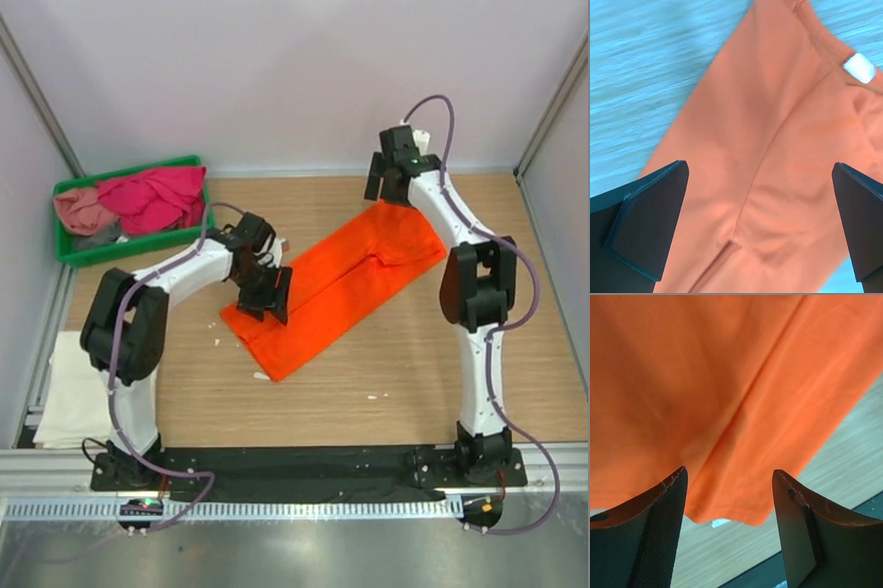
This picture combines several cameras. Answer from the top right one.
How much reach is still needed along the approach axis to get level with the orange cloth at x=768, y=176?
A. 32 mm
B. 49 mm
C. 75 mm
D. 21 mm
B. 49 mm
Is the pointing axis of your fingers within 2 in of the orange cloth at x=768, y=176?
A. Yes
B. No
B. No
